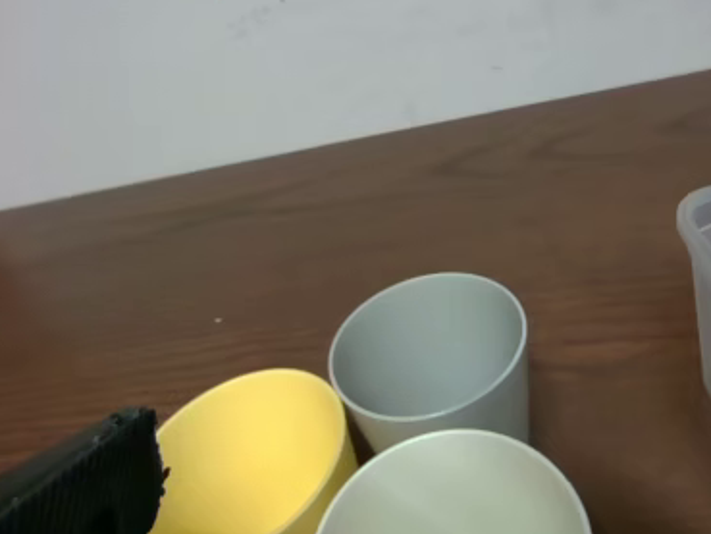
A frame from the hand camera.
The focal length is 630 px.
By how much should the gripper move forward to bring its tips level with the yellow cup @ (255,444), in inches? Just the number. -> 4.4
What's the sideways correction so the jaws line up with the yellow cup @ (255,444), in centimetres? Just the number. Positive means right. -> -7.6
